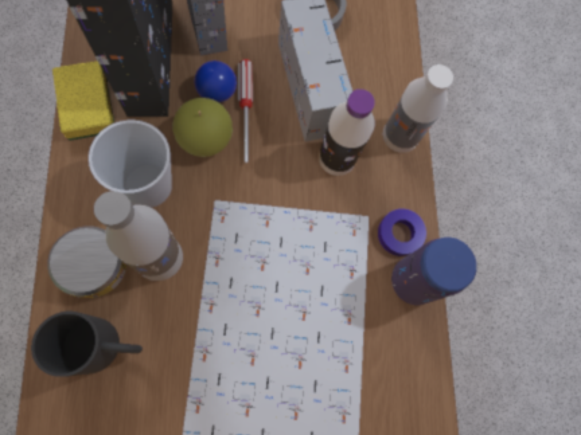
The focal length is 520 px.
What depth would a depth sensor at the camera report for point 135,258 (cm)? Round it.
About 53 cm from the camera.
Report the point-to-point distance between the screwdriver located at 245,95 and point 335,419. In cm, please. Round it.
My estimate is 44 cm.
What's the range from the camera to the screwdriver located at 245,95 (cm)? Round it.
Roughly 72 cm.
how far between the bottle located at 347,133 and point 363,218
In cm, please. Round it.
Around 15 cm.
